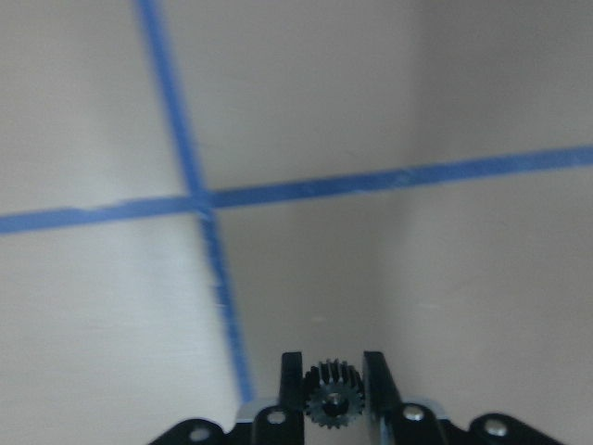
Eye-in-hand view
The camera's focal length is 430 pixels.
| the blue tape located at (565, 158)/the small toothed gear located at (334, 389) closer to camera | The small toothed gear. |
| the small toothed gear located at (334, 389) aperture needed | 17 mm. |
